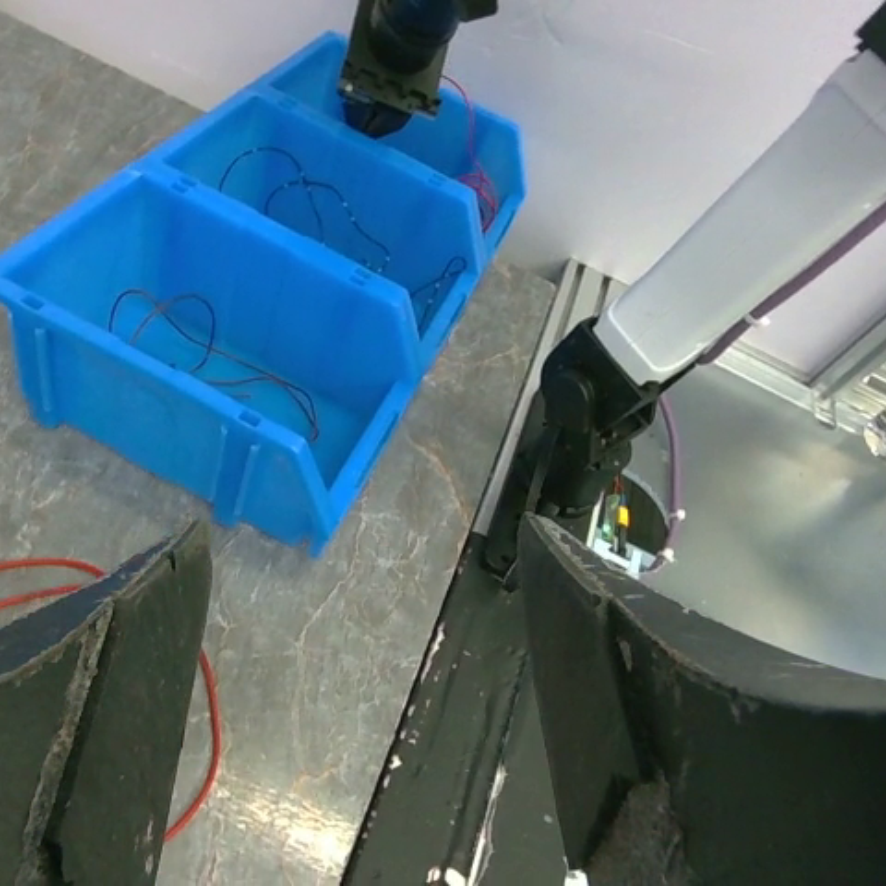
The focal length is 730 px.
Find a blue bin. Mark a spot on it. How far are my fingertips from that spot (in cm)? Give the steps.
Where the fingertips would meet: pixel (361, 539), depth ~ 14.9 cm
Blue bin: pixel (314, 322), depth ~ 50.3 cm
Forward = object depth - fingertip depth = 50.3 - 14.9 = 35.4 cm
Right of the fingertips ~ -3.8 cm
Down from the fingertips ~ -10.5 cm
Total distance = sqrt(forward**2 + right**2 + down**2) = sqrt(35.4**2 + (-3.8)**2 + (-10.5)**2) = 37.1 cm
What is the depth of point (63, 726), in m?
0.078
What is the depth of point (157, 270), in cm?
52.6
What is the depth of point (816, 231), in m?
0.341
